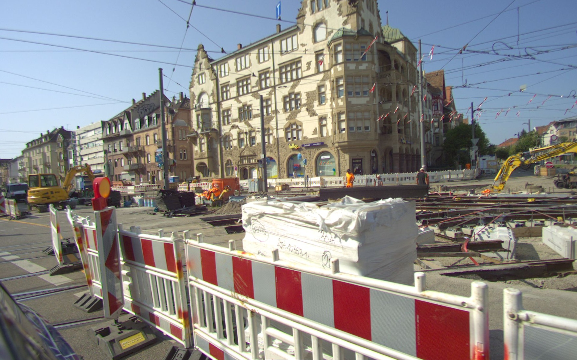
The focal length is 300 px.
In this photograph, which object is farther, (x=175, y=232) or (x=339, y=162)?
(x=339, y=162)

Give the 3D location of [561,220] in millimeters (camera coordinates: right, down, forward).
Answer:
(7868, 1161, 8497)

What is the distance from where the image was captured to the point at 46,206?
65.1 ft

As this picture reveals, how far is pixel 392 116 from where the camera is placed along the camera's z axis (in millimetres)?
34711

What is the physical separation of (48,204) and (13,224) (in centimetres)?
286

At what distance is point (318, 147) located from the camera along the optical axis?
1357 inches

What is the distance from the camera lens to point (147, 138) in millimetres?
57676

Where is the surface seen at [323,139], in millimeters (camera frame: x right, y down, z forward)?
(4517, -4382, 33966)

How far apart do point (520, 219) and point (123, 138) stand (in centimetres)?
6700

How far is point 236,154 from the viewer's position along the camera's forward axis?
141 ft

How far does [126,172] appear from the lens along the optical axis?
204ft

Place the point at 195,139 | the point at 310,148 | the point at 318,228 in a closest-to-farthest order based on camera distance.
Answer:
the point at 318,228, the point at 310,148, the point at 195,139

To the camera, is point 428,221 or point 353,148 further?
point 353,148

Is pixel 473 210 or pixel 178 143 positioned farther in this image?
pixel 178 143

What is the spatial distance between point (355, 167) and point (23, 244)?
33.1 m

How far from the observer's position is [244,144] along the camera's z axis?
4177 cm

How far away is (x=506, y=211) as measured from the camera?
10.3m

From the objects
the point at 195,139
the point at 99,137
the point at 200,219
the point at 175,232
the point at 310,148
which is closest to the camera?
the point at 175,232

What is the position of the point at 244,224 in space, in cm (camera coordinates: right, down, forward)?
(-151, 168, 1141)

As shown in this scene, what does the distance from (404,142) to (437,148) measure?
31.5 meters

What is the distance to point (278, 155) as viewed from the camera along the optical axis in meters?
38.2

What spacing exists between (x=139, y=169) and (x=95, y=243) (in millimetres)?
56182

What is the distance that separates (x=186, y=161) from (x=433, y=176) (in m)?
41.0
